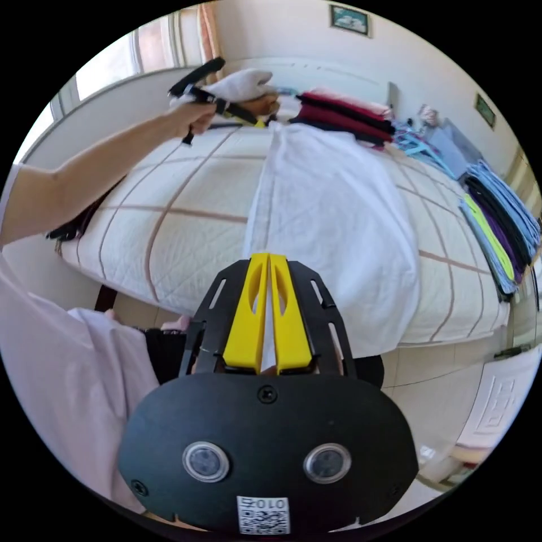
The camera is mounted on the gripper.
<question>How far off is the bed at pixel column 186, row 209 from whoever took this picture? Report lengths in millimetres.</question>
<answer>244 mm.</answer>
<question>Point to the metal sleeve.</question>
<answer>I don't see the metal sleeve anywhere in the frame.</answer>
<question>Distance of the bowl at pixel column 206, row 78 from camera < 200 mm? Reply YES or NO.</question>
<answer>This image doesn't seem to have a bowl in it.</answer>
